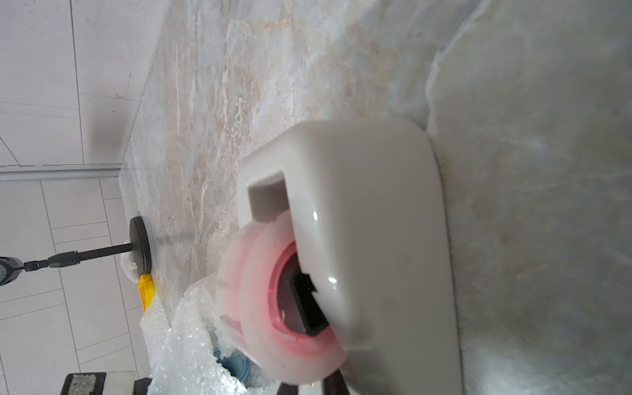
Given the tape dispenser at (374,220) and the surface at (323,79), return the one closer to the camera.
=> The tape dispenser at (374,220)
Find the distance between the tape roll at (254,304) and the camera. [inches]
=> 2.9in
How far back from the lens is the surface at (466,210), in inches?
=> 3.6in
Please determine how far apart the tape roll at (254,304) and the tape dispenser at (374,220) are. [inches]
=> 1.6in
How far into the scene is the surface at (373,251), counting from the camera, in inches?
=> 2.9in
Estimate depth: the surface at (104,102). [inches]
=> 19.2in
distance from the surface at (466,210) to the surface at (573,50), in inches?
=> 1.7in
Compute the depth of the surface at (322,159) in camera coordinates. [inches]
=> 2.8in
